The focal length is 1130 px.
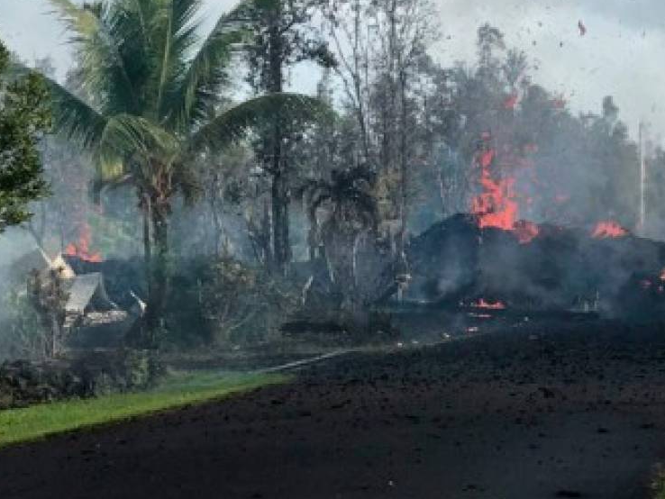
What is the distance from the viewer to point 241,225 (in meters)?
71.7

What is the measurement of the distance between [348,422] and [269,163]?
2620 centimetres

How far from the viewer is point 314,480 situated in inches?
426

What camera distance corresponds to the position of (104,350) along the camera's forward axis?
27529 mm

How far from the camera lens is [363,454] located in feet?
40.0

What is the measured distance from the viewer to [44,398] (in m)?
18.9

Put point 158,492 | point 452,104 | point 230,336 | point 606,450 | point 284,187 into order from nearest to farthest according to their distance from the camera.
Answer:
point 158,492, point 606,450, point 230,336, point 284,187, point 452,104

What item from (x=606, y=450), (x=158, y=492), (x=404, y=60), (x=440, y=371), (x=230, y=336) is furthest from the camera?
(x=404, y=60)

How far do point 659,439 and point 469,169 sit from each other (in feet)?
214

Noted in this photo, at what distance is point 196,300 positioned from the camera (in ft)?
98.4

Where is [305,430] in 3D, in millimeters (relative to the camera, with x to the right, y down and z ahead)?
(-340, 2236, 14016)

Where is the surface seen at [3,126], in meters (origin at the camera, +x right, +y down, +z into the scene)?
(-4.42, -1.65, 15.06)

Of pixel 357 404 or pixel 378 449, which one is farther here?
pixel 357 404

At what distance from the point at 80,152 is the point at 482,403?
1414 centimetres

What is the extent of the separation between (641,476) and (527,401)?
230 inches

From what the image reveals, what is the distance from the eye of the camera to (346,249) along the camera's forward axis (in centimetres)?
4305

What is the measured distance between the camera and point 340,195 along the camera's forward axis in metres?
35.2

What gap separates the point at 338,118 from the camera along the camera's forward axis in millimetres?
27505

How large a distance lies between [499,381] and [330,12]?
31.1 metres

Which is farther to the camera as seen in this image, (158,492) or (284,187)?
(284,187)

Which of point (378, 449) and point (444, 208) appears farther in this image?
point (444, 208)

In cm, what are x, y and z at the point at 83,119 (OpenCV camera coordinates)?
(-570, -298, 2567)

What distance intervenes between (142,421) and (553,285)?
3327 cm
